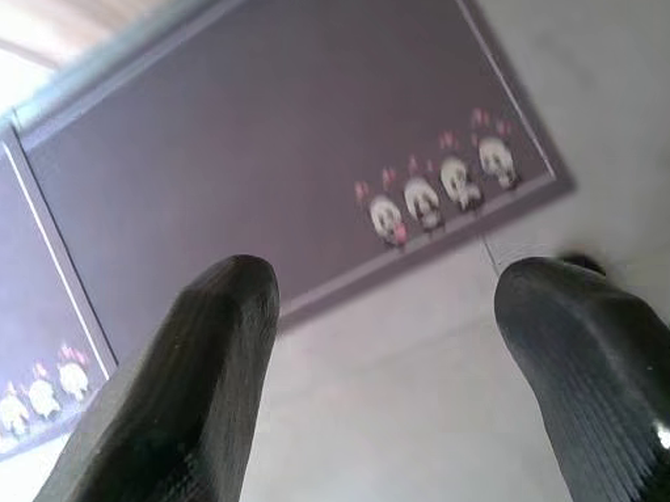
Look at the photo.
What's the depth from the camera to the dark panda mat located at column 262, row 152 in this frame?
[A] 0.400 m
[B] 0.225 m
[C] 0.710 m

C

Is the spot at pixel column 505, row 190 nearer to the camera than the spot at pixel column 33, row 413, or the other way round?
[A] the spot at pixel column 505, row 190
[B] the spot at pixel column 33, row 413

A

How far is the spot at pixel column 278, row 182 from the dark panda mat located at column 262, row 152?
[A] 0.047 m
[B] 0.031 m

A

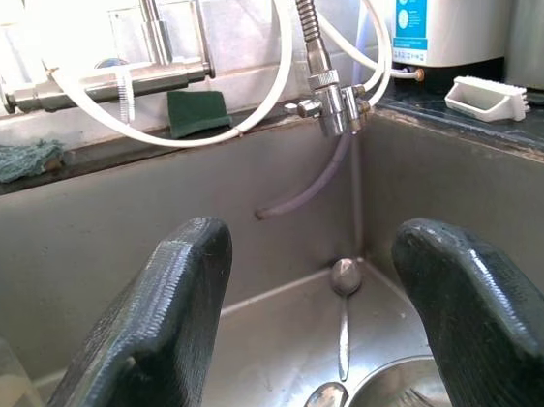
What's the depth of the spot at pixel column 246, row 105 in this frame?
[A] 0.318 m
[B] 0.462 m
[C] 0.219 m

B

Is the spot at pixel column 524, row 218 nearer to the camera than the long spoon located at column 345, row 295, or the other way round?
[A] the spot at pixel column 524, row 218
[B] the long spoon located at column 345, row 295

A

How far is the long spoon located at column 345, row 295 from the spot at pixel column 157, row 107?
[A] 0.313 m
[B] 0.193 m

A

